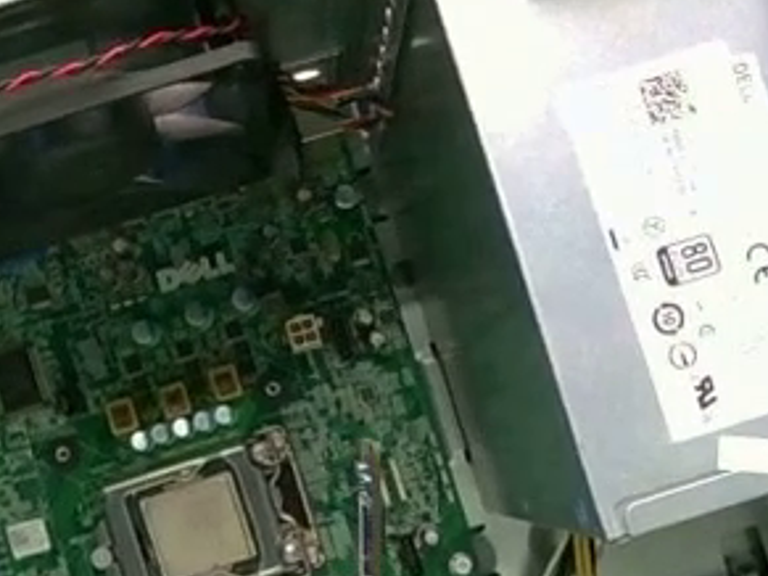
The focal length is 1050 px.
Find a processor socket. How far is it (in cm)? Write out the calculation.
Position in the image: (207, 527)
Endpoints: (115, 559), (305, 496)
Span in the image = sqrt((305 - 115)^2 + (559 - 496)^2) = 200 px
Real span: about 6.7 cm
Distance from the camera = focal length * real span / span in the image = 1050 * 6.7 / 200 = 35.2 cm
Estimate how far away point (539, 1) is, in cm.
21.8
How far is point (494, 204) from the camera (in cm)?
22.3
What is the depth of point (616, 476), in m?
0.215
